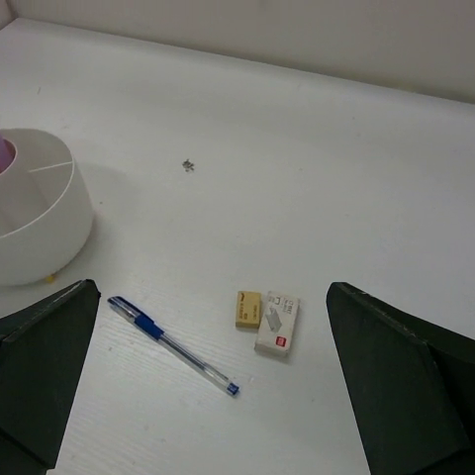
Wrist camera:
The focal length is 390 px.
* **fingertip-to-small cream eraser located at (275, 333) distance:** 21.1 cm
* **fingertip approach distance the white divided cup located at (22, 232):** 13.1 cm
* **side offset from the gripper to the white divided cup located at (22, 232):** 15.7 cm to the left
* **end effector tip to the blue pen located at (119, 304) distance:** 24.3 cm
